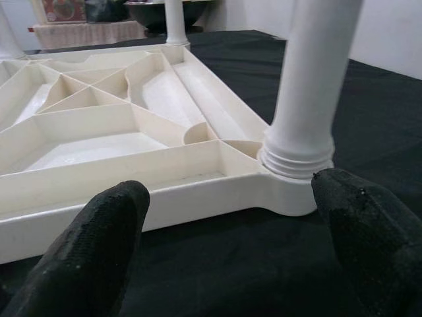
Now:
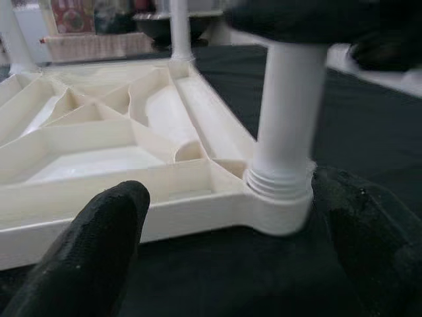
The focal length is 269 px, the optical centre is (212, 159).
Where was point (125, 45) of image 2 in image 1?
[117, 33]
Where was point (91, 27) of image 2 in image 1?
[82, 15]
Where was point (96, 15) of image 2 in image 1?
[87, 2]
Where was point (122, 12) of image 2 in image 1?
[114, 0]
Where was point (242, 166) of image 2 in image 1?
[257, 146]
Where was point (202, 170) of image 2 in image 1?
[212, 152]
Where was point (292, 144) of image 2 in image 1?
[313, 119]
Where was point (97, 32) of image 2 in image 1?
[88, 20]
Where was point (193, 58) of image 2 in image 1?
[188, 43]
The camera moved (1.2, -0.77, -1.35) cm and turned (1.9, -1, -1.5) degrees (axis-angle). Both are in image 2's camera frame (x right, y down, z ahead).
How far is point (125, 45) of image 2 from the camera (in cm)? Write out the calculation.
Match in image 1: (117, 33)
Lens distortion: small
Without the rotation = (117, 33) rotated by (-1.9, 1, 1.5) degrees = (127, 42)
Disparity in y = 42 - 45 = -3 px, too small to triangulate
Depth by eye ≈ 124.3 cm
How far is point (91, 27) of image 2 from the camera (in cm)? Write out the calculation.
Match in image 1: (82, 15)
Lens distortion: small
Without the rotation = (82, 15) rotated by (-1.9, 1, 1.5) degrees = (93, 24)
Disparity in y = 24 - 27 = -3 px, too small to triangulate
Depth by eye ≈ 117.8 cm
